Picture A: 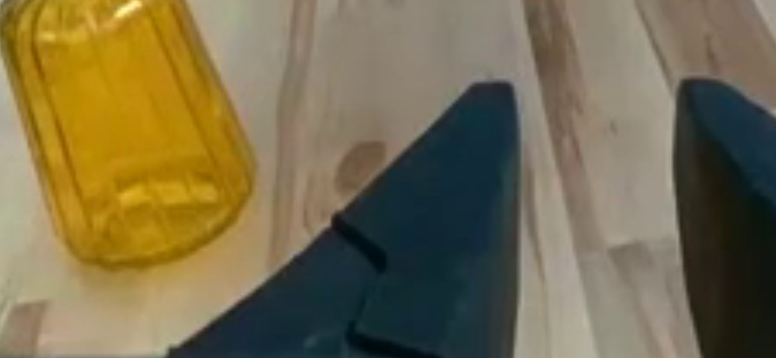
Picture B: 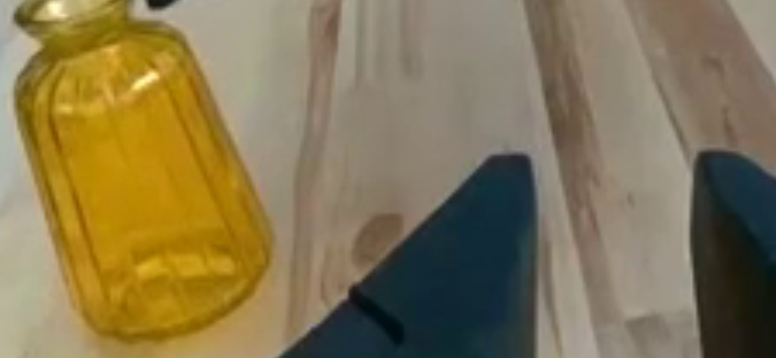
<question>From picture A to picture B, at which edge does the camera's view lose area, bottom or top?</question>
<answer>Bottom</answer>
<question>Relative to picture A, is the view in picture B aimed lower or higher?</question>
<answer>Higher</answer>
